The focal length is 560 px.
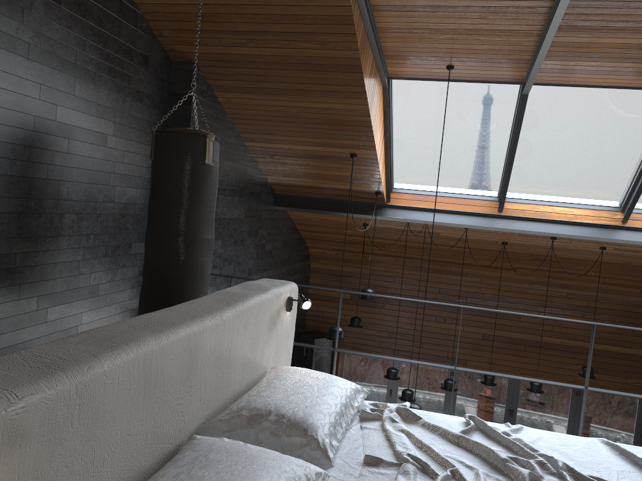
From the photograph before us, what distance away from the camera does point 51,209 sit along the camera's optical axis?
3.33m

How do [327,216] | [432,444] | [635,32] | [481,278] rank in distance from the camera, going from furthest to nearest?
1. [481,278]
2. [327,216]
3. [635,32]
4. [432,444]

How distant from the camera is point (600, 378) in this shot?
8.22 meters

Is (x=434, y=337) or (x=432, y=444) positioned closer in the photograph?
(x=432, y=444)

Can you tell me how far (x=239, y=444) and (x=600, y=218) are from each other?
563 cm

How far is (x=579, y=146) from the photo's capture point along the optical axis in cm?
570

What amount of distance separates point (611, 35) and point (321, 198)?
3.63m

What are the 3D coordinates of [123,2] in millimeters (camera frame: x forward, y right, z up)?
(3827, -1357, 1630)

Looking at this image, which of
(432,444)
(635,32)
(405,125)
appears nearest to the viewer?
(432,444)

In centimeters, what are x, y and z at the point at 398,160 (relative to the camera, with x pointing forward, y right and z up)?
(641, 89, 91)

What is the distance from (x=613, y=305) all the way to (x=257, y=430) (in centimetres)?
764

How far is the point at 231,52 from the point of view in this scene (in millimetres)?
4326

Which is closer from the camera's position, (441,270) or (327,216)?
(327,216)

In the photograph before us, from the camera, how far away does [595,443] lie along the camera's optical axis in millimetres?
2446

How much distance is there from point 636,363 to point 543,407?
156 cm

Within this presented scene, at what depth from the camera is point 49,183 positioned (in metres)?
3.28

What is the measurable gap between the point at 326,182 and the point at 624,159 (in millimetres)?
3124

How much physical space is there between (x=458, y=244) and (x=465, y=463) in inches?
223

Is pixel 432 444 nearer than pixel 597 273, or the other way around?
pixel 432 444

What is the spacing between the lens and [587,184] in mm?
6072

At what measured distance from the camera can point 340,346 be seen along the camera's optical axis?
29.9 feet

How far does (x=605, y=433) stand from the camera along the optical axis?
28.5 feet

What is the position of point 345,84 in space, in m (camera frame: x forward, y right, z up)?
(4.47, 0.20, 1.24)
